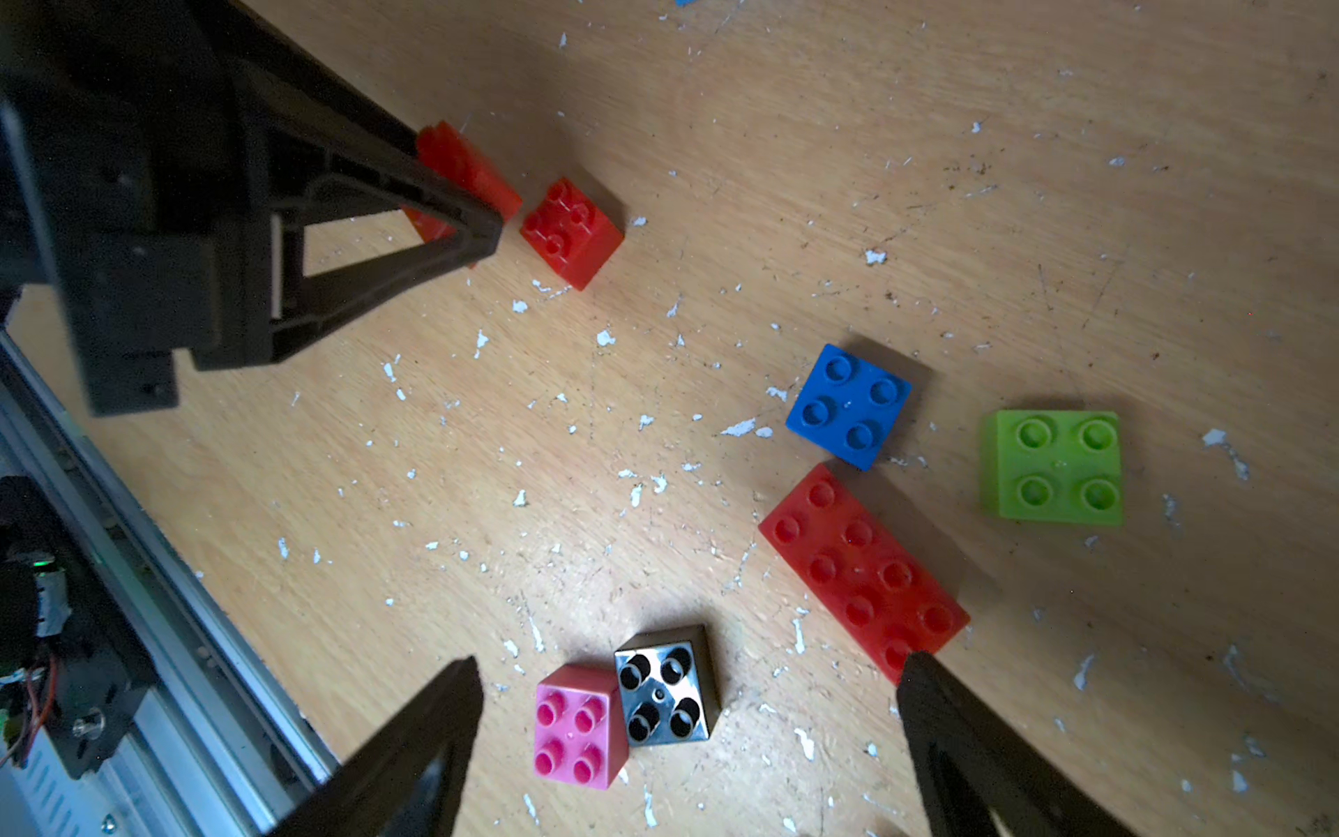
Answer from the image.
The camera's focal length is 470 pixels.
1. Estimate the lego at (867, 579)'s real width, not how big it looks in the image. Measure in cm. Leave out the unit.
3.0
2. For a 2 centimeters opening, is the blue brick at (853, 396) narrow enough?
No.
